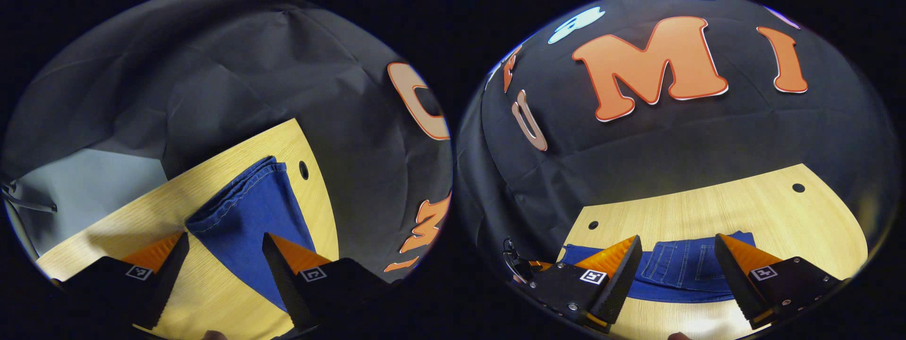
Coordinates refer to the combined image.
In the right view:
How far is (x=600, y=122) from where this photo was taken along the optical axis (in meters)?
0.365

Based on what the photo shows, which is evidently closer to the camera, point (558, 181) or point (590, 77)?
point (590, 77)

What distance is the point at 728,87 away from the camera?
0.319 meters

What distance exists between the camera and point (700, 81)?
1.001ft

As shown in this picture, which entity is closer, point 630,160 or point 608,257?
point 608,257

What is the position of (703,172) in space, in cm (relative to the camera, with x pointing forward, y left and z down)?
(53.8, -8.5, 1.0)

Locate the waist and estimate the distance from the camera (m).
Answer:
(696, 262), 0.310 m

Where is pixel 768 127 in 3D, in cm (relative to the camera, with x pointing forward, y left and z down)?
(41.0, -28.7, -15.7)

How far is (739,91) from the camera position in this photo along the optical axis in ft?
1.075

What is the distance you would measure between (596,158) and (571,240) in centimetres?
43.4

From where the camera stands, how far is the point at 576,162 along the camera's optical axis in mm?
457

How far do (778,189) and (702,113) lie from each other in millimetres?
420

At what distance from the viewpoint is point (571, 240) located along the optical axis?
46.4cm

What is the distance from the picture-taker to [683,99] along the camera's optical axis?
13.46 inches

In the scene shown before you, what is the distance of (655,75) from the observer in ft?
0.944

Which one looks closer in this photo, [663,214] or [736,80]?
[736,80]

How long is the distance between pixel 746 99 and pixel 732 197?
37.6 centimetres

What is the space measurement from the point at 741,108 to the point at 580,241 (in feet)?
2.582
